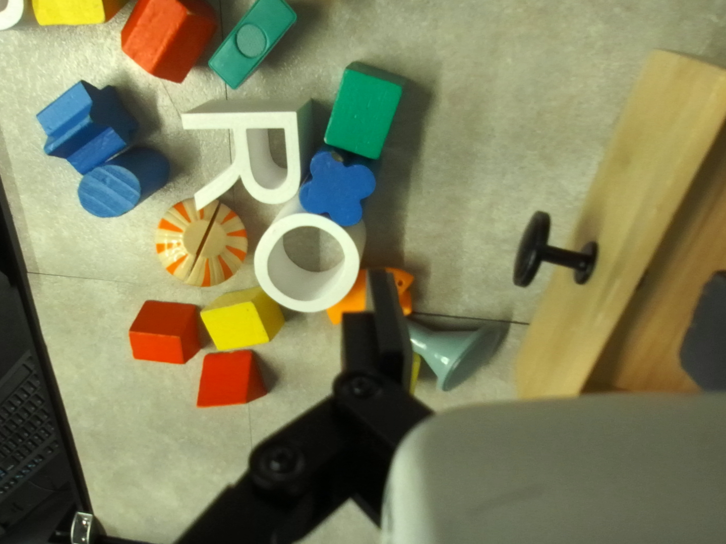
(1) Which of pixel <497, 188> and the black knob at pixel <532, 249> is at the greater distance from the camera?
Solution: Probably pixel <497, 188>.
(2) how much further back is pixel <512, 119> compared to pixel <549, 431>
Solution: My estimate is 22.7 cm.
(3) The green funnel at pixel <452, 352> further away than pixel <414, 393>?
Solution: Nope.
(4) Camera distance of pixel <145, 88>?
Solution: Looks like 31.8 cm.
(5) how far the black knob at pixel <532, 249> from the green funnel at pixel <452, 352>
Solution: Roughly 14.7 cm.
(6) how far away is pixel <471, 46> from the camera in this shot
Solution: I'd estimate 29.0 cm.
